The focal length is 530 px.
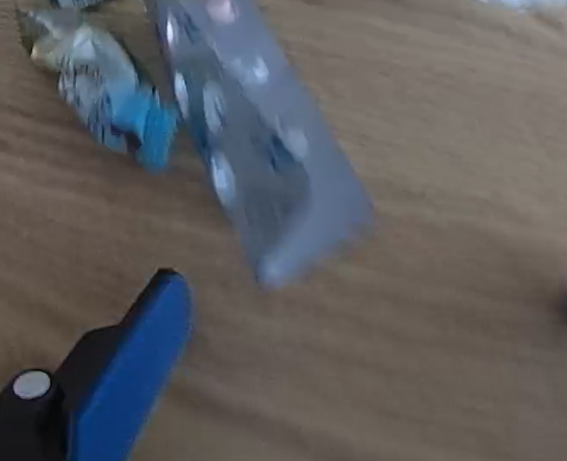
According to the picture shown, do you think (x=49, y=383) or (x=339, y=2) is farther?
(x=339, y=2)

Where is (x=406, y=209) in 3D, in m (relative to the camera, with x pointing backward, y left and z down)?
(-0.132, -0.031, -0.005)

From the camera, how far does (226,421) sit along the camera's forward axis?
0.394ft

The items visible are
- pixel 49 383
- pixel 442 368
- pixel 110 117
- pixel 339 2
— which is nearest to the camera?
pixel 49 383

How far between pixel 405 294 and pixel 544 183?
0.05 metres

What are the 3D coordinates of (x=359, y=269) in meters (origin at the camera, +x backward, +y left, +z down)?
(-0.128, -0.018, 0.010)

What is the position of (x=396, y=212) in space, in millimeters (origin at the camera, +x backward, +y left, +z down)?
(-132, -28, -4)

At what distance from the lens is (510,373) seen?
0.11 meters

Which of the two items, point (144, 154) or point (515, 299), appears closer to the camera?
point (515, 299)

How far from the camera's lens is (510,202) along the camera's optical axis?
126mm

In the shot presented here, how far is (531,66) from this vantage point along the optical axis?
0.460 ft

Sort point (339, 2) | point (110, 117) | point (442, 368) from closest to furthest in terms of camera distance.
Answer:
point (442, 368)
point (110, 117)
point (339, 2)

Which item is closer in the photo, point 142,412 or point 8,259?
point 142,412

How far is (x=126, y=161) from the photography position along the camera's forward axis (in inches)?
6.09

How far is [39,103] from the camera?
17.3 centimetres

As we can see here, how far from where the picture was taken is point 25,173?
162 millimetres

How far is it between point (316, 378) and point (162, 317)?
0.04m

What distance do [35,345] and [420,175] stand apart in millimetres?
117

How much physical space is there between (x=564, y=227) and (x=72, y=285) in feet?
0.44

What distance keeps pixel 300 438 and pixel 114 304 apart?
0.06 metres

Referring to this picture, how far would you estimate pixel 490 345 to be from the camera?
0.375 feet

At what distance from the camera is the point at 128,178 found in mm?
152

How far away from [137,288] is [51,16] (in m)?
0.10
